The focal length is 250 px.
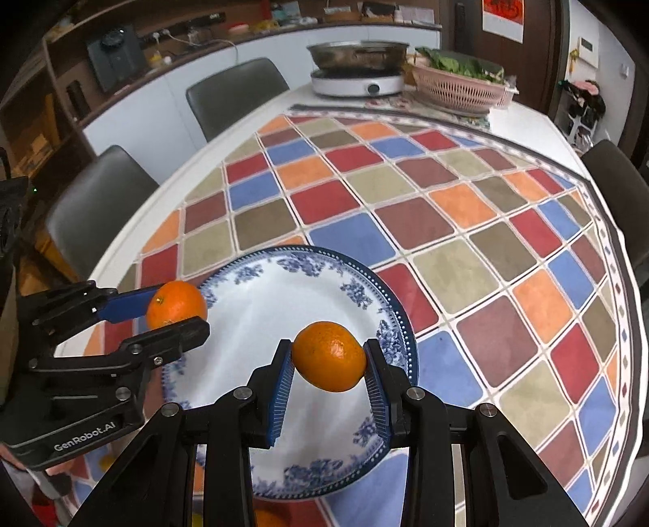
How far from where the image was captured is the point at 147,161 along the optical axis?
684 mm

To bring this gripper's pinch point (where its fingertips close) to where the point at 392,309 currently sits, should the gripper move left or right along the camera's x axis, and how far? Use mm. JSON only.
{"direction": "right", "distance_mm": 49}

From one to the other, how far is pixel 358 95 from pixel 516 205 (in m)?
0.422

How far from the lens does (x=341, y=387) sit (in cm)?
10.3

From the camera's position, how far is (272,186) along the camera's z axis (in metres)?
0.317

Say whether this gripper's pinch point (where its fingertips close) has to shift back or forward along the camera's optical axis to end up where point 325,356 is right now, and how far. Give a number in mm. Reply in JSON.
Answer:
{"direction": "back", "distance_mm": 28}

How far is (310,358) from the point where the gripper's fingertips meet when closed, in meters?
0.028

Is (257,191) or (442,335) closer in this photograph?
(442,335)

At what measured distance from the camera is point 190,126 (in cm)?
79.1

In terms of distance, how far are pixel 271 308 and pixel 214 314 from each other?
0.184 feet

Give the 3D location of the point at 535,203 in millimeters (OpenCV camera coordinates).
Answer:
(295, -109, 253)

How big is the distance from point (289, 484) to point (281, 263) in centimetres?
18.7

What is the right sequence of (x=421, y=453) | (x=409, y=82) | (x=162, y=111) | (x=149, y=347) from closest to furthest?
(x=421, y=453)
(x=149, y=347)
(x=409, y=82)
(x=162, y=111)

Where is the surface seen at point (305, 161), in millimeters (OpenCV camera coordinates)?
(-34, -174, 341)

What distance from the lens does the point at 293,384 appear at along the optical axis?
178mm

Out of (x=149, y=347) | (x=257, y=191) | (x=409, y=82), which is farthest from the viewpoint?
(x=409, y=82)

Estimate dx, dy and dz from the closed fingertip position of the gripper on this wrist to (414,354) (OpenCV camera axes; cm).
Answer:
(6.1, 1.7, 3.8)

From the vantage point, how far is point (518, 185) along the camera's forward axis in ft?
0.904

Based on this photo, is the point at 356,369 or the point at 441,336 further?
the point at 441,336

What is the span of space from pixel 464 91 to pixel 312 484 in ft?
2.057

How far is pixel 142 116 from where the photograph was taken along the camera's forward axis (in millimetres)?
574

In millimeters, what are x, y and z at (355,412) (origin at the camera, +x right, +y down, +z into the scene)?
(19, 94, 160)

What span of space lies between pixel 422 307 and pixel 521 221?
19.2 cm

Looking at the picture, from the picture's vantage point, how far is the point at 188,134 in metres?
0.802

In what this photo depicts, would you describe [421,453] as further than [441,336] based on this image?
No

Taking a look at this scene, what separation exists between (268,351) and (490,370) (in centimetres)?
18.4

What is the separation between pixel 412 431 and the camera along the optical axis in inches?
2.45
